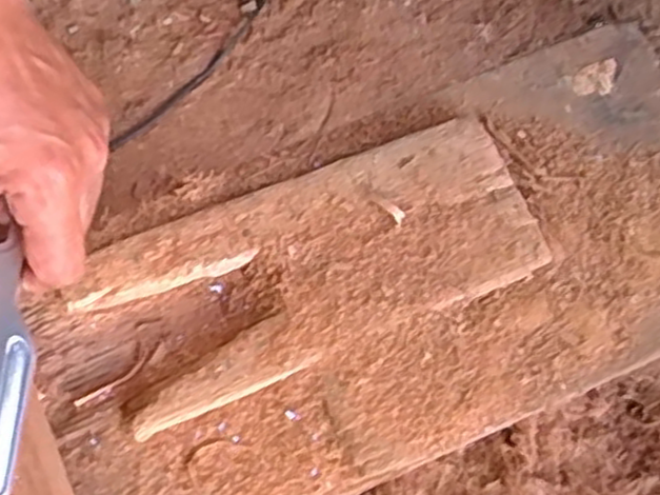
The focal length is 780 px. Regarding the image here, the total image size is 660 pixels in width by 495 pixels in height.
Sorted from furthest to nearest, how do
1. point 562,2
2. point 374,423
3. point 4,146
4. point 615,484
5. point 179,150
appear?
point 562,2 → point 179,150 → point 615,484 → point 374,423 → point 4,146

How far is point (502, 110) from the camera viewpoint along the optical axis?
0.492m

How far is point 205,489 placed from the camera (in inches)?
16.20

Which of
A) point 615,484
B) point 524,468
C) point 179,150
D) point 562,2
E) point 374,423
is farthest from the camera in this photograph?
point 562,2

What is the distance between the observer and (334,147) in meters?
0.476

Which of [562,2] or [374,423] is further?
[562,2]

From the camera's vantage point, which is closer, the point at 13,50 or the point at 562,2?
the point at 13,50

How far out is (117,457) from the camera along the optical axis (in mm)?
418

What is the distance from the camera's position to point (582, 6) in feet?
4.409

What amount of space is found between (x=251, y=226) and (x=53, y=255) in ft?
0.442

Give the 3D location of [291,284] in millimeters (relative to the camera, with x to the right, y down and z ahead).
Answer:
(-22, 21, 435)

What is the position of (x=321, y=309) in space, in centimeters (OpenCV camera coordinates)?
(-0.5, 3.4, 43.1)

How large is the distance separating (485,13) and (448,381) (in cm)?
101.9

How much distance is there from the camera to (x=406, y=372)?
424 millimetres

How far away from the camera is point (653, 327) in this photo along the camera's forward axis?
1.454ft

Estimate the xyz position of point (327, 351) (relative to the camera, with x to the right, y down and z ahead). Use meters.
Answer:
(-0.001, 0.056, 0.424)

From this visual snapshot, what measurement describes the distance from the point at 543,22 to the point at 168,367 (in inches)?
43.70

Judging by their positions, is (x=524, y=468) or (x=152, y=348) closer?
(x=152, y=348)

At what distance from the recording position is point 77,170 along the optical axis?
1.084ft

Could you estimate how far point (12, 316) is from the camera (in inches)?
13.58

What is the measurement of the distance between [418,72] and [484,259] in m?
0.903

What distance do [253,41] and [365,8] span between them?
0.663 ft

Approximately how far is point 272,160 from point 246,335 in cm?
11.1
